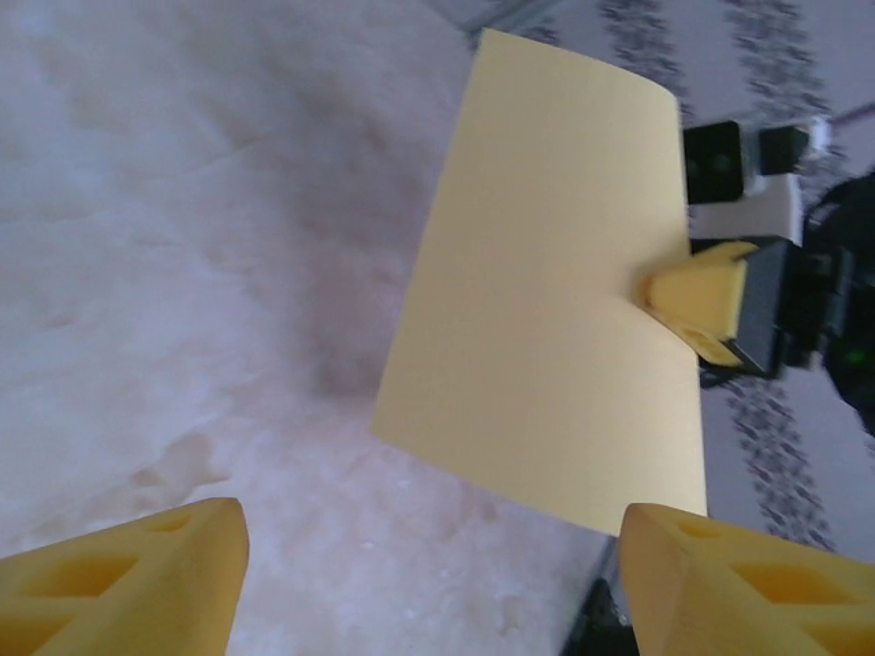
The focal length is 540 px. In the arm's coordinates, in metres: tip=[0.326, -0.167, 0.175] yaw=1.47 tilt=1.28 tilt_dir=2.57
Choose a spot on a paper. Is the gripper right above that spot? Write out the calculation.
Paper: at (529, 381)
Where the gripper would land: (6, 587)
Offset right in the image ≈ 0.111 m
Offset up in the image ≈ 0.084 m
Image right, in the arm's axes = (cos(yaw), sin(yaw)) = (cos(1.47), sin(1.47)) = (0.101, 0.995)
Image up, in the arm's axes = (-sin(yaw), cos(yaw)) = (-0.995, 0.101)
Move = offset right * image right + offset up * image up = 0.111 * (0.101, 0.995) + 0.084 * (-0.995, 0.101) = (-0.072, 0.119) m
New position = tip + move = (0.326, -0.167) + (-0.072, 0.119) = (0.254, -0.048) m
Distance to move = sqrt((-0.072)^2 + 0.119^2) = 0.139 m
Lined up (within 0.02 m)? 0.139 >= 0.02, so no
